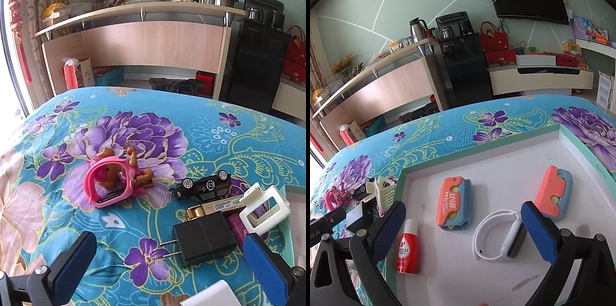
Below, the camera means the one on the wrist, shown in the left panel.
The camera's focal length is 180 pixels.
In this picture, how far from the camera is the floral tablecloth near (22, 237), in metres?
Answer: Approximately 0.156 metres
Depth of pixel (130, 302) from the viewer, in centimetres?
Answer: Approximately 11.2 centimetres
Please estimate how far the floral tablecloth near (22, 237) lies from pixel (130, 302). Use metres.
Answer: Approximately 0.154 metres
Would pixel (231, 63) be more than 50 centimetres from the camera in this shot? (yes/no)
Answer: Yes
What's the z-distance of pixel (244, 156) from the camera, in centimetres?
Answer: Approximately 24.4 centimetres
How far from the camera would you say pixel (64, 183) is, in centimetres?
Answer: Approximately 21.9 centimetres
